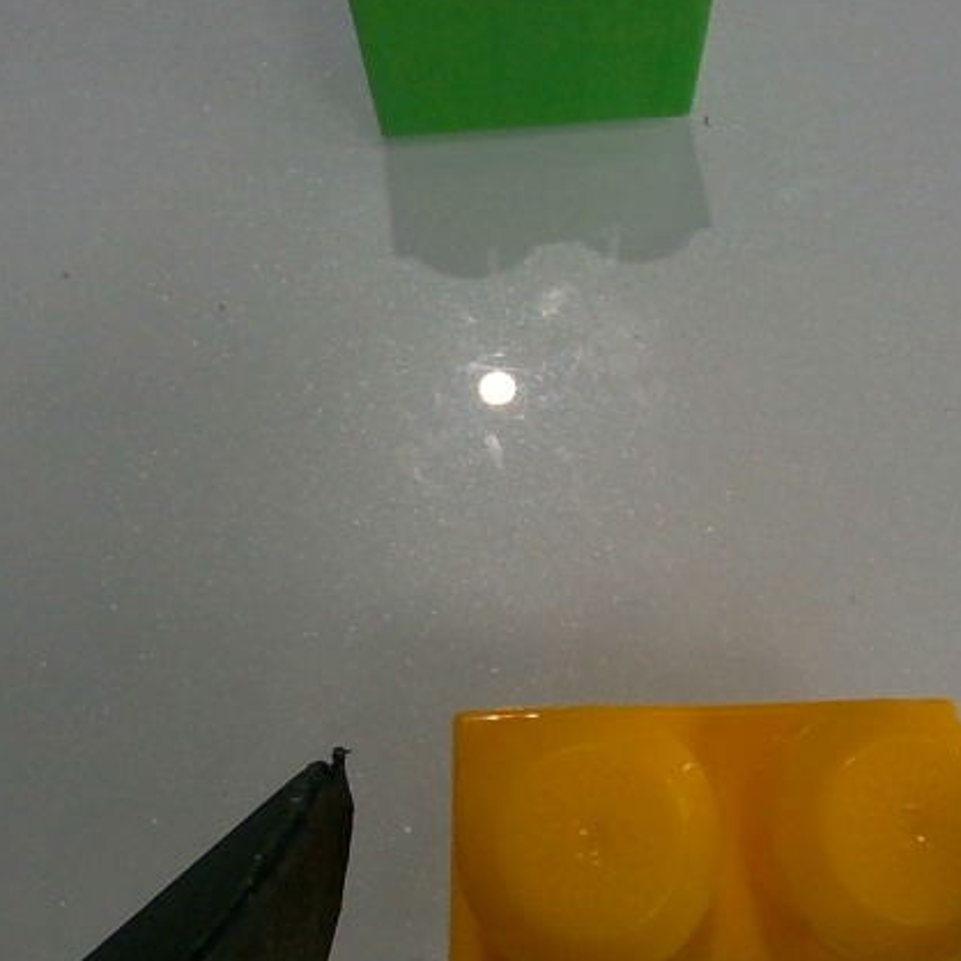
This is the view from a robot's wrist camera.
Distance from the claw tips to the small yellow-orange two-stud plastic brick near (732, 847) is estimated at 0.011 m.
